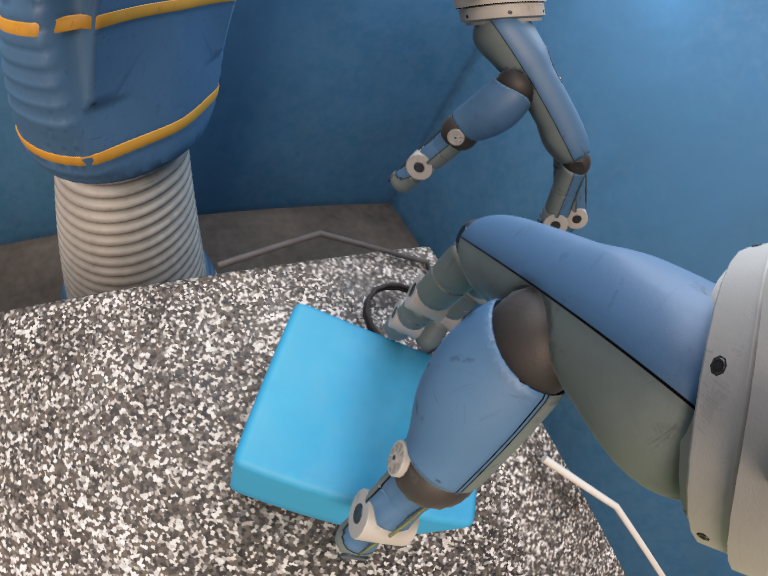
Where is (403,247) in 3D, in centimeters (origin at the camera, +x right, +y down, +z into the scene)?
(10.3, -21.3, 193.4)

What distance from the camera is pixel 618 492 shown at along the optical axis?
3.860 feet

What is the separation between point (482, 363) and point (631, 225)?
1.292 meters

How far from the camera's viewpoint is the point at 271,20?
963mm

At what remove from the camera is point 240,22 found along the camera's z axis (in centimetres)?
91.7

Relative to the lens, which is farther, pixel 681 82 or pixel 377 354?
pixel 681 82

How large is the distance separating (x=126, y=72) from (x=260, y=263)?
3.713ft

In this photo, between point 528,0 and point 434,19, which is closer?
point 528,0

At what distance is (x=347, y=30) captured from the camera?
112.1 centimetres

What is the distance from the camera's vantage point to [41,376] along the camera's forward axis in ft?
0.928

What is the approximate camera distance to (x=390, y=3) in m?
1.085

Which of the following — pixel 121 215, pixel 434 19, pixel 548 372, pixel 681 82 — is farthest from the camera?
pixel 434 19

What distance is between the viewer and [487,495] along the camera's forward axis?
0.426 meters

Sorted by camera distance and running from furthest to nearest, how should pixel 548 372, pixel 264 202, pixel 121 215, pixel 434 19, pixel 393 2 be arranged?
pixel 264 202 > pixel 434 19 > pixel 393 2 > pixel 121 215 > pixel 548 372

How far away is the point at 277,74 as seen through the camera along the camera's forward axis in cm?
115.4

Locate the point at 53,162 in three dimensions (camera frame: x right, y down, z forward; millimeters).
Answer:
(-540, -205, 405)

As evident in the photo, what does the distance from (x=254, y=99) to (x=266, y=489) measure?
52.67 inches

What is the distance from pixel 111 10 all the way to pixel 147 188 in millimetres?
376

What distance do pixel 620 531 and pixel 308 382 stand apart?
1.748m

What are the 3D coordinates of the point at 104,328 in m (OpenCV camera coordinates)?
(-0.339, 0.049, 0.356)

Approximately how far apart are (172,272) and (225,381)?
0.552 meters

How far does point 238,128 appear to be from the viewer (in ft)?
4.153
